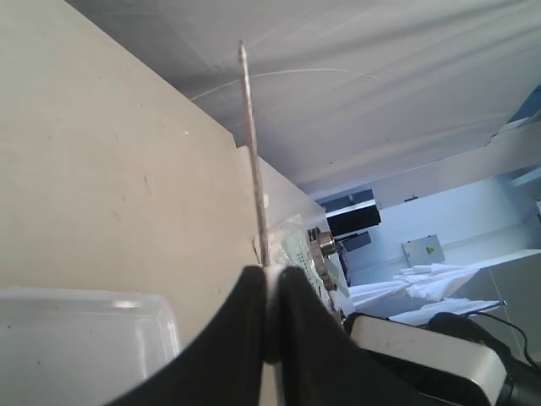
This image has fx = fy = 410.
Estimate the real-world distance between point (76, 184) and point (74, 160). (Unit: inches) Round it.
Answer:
approx. 1 inch
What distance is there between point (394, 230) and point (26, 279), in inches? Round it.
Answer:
approx. 244 inches
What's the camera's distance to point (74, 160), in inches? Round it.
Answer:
approx. 14 inches
